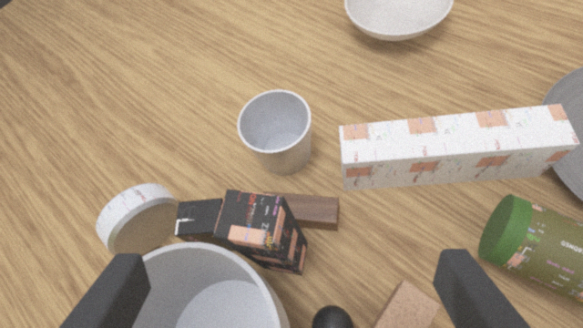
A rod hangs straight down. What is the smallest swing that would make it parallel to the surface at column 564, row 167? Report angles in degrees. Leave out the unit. 68
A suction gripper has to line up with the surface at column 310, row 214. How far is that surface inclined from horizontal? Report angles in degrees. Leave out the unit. 0
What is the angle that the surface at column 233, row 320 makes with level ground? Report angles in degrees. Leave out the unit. 0
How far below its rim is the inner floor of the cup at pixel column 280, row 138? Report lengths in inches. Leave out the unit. 3.0
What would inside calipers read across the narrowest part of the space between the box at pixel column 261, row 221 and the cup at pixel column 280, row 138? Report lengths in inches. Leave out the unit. 2.7
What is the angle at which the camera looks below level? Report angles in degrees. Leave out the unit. 62
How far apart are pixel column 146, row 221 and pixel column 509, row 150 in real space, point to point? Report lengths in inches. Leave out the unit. 14.5
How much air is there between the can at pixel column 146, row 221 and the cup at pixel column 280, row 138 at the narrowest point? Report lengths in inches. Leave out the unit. 4.0
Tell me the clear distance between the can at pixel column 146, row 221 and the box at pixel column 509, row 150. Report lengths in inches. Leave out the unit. 7.5
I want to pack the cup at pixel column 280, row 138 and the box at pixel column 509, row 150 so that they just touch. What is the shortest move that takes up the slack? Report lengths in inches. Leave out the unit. 1.2
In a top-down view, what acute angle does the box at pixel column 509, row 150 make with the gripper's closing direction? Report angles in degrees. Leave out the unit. 0
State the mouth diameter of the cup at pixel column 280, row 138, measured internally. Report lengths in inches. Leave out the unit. 3.0
